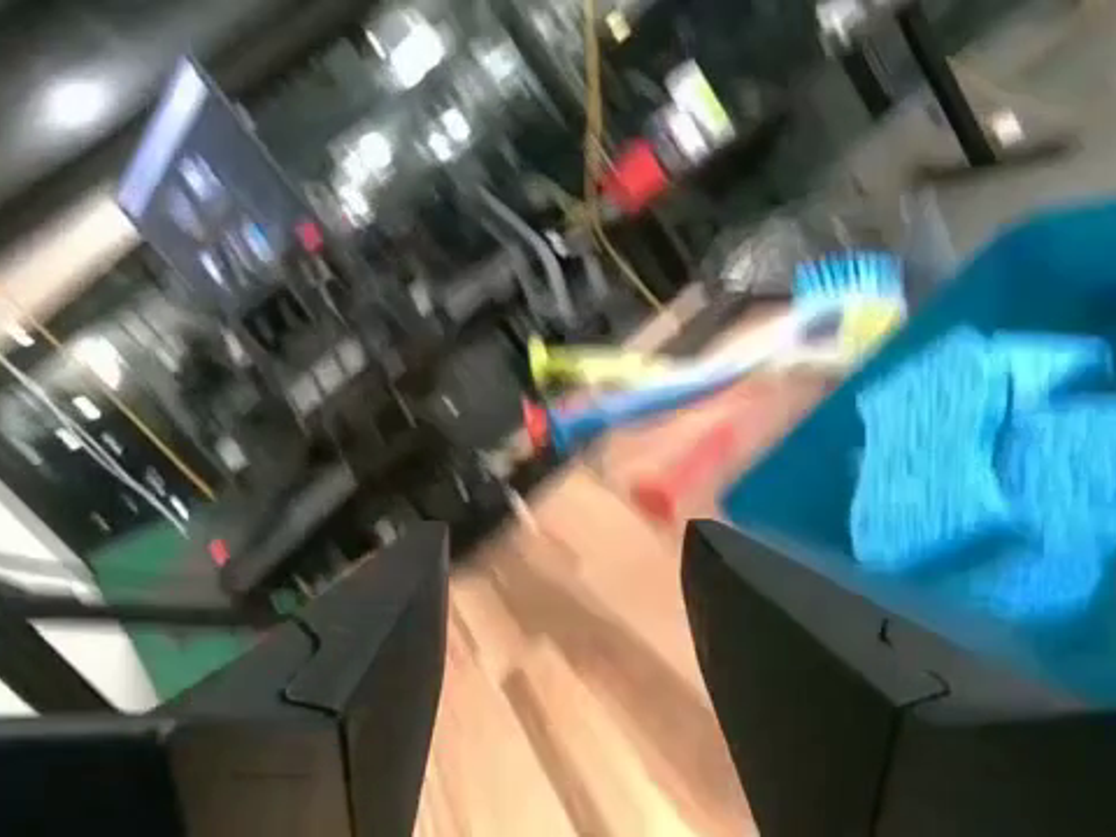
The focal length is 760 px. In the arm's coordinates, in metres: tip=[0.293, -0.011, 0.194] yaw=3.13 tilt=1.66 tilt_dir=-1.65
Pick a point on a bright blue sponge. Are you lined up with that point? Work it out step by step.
Bright blue sponge: at (933, 512)
Spot straight below the gripper: below the picture
Gap right in the picture ~ 0.087 m
Gap up in the picture ~ 0.188 m
Picture right, in the arm's axes = (cos(yaw), sin(yaw)) = (cos(3.13), sin(3.13)) = (-1.000, 0.012)
Picture up, in the arm's axes = (-sin(yaw), cos(yaw)) = (-0.012, -1.000)
Move = gap right * picture right + gap up * picture up = 0.087 * (-1.000, 0.012) + 0.188 * (-0.012, -1.000) = (-0.089, -0.187) m
Target = tip + move = (0.293, -0.011) + (-0.089, -0.187) = (0.204, -0.198) m
Length of the move = sqrt((-0.089)**2 + (-0.187)**2) = 0.207 m
Lined up (within 0.02 m)? 0.207 >= 0.02, so no
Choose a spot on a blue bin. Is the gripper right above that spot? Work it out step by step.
Blue bin: at (1112, 270)
Spot straight below the gripper: below the picture
Gap right in the picture ~ 0.256 m
Gap up in the picture ~ 0.297 m
Picture right, in the arm's axes = (cos(yaw), sin(yaw)) = (cos(3.13), sin(3.13)) = (-1.000, 0.012)
Picture up, in the arm's axes = (-sin(yaw), cos(yaw)) = (-0.012, -1.000)
Move = gap right * picture right + gap up * picture up = 0.256 * (-1.000, 0.012) + 0.297 * (-0.012, -1.000) = (-0.260, -0.294) m
Target = tip + move = (0.293, -0.011) + (-0.260, -0.294) = (0.033, -0.305) m
Length of the move = sqrt((-0.260)**2 + (-0.294)**2) = 0.392 m
Lined up (within 0.02 m)? 0.392 >= 0.02, so no
